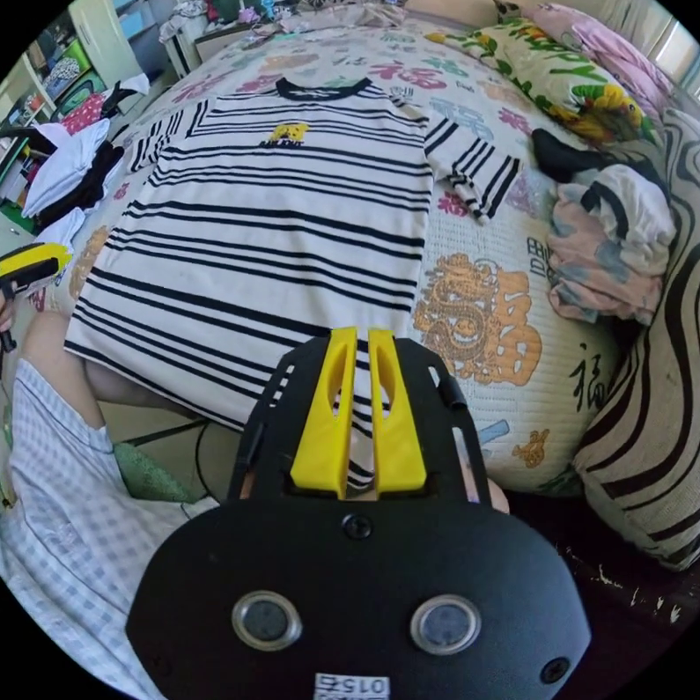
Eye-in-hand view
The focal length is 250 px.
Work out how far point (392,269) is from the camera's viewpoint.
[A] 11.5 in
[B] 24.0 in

[A] 11.5 in

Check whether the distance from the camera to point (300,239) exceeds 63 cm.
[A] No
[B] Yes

[A] No

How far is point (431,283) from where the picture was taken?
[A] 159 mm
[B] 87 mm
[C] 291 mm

[C] 291 mm

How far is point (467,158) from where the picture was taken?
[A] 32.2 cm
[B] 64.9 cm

[A] 32.2 cm

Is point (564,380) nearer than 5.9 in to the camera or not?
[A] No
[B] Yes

[A] No

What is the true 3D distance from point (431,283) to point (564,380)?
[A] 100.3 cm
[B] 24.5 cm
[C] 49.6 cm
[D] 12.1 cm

[B] 24.5 cm

